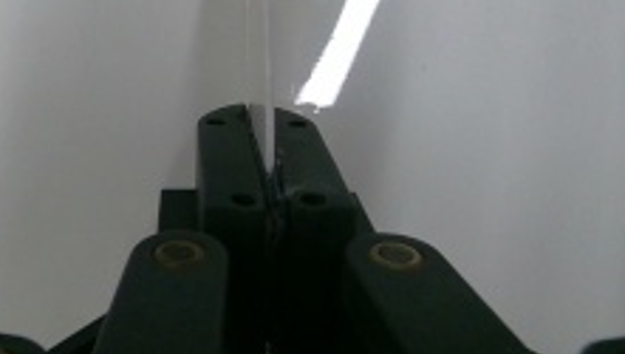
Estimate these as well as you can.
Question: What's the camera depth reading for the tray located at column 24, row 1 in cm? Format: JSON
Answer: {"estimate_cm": 15}

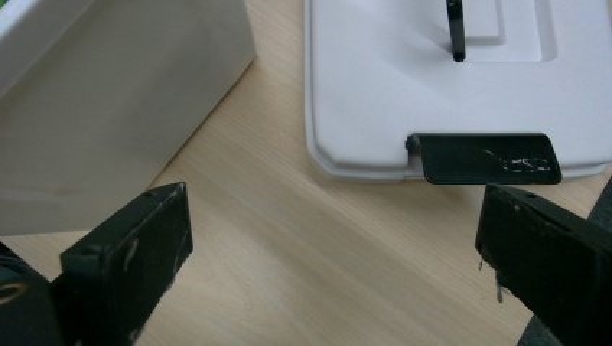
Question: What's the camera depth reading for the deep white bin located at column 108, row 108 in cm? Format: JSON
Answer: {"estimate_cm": 13}

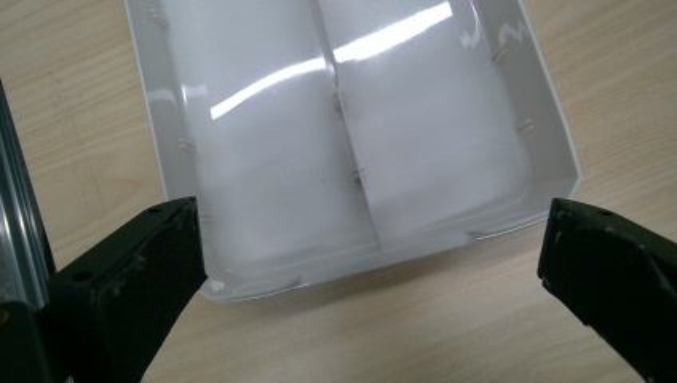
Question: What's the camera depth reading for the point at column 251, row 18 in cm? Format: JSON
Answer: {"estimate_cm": 19}

